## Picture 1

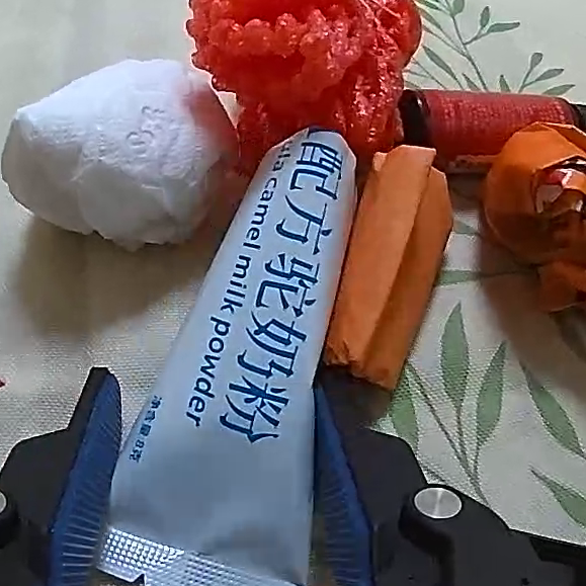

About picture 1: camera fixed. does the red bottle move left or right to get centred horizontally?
left

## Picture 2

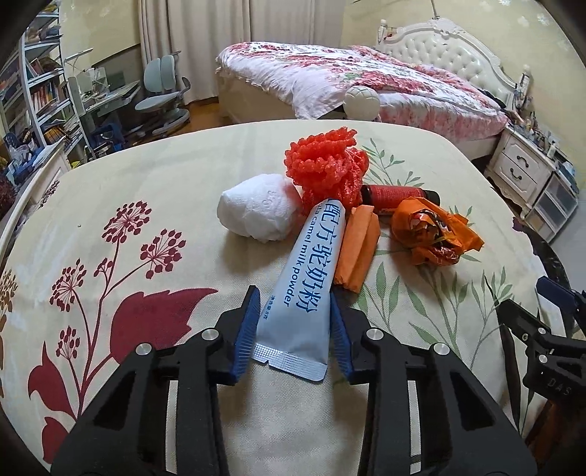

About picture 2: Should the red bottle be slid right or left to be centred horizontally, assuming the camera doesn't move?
left

